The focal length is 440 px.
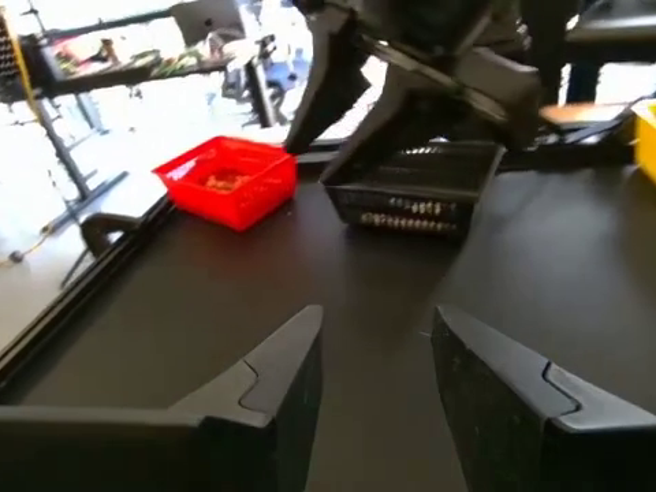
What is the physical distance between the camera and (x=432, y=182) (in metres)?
0.422

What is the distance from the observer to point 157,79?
1.845m

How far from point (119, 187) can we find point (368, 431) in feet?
9.673

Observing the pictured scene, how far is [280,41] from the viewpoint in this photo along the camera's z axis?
7.237ft

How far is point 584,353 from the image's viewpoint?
286mm

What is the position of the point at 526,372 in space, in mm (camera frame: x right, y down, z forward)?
(31, 20, 69)

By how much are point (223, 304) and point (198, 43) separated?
195.4 cm

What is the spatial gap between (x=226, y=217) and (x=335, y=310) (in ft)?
0.613

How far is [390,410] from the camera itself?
27.7cm

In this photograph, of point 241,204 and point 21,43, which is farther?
point 21,43

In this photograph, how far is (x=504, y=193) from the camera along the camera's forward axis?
455 millimetres

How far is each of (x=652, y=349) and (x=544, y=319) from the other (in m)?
0.064

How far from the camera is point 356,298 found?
0.367 m

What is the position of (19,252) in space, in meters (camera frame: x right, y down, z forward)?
(-1.729, 0.035, 2.438)

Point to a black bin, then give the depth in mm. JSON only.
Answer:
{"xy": [414, 202], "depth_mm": 393}

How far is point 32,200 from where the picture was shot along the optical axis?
3.038 m

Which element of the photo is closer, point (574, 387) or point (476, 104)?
point (574, 387)

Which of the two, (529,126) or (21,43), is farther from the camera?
(21,43)
